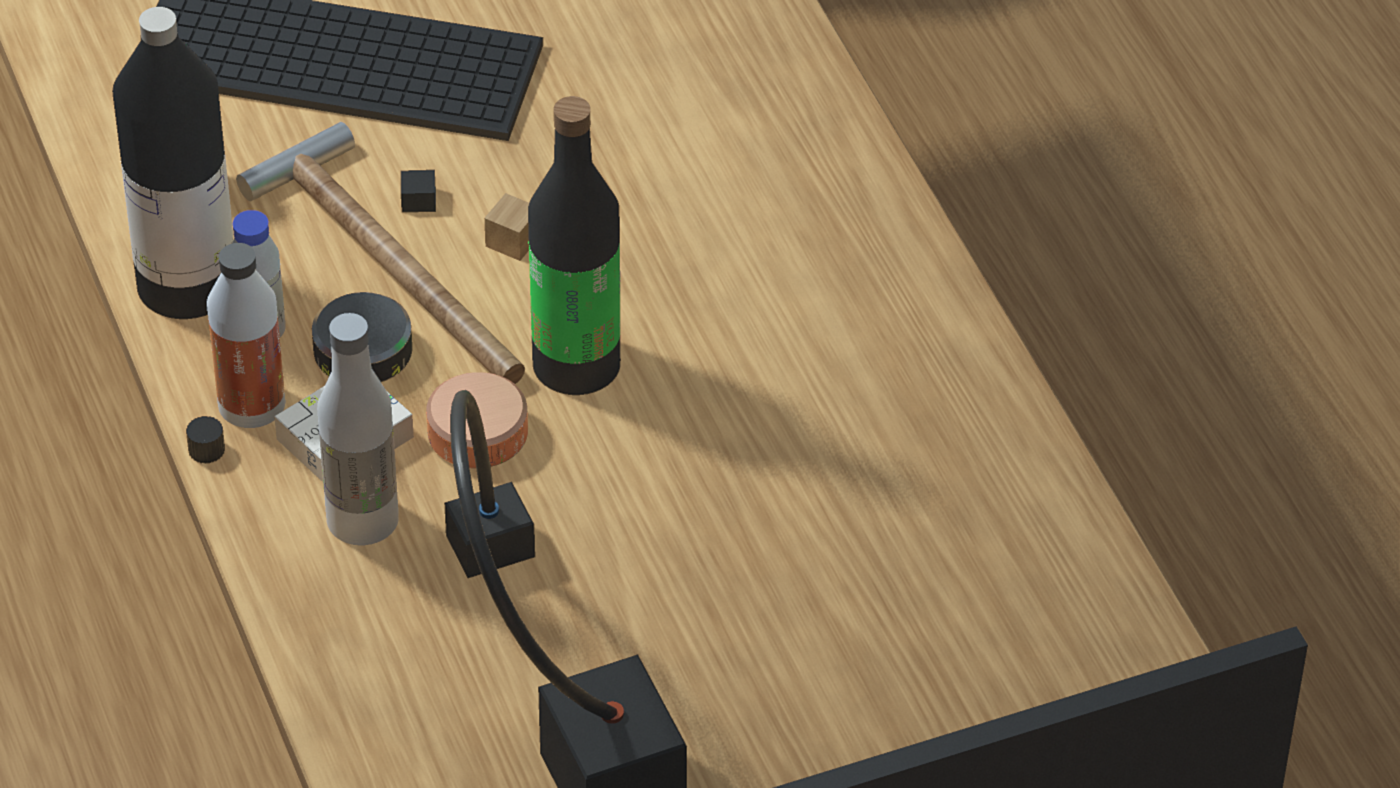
### Estimate the distance between the camera and the can at (495, 412). (Unit: m)
3.65 m

### I'm trying to figure out if the spot at (38, 183) or the hammer at (376, 240) is closer to the camera. Which?
the hammer at (376, 240)

### What depth would a depth sensor at the camera report for the block at (508, 227) in m?
3.80 m

### What distance separates the spot at (148, 11) from the camera in m?
3.58 m

